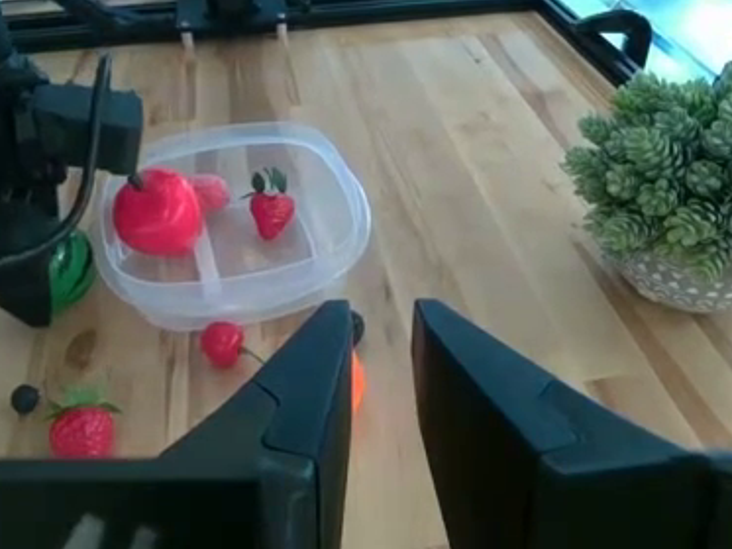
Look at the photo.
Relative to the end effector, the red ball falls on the left.
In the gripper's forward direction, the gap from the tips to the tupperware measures 337 millimetres.
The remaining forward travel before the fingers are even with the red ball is 290 millimetres.
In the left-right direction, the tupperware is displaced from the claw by 76 millimetres to the left.
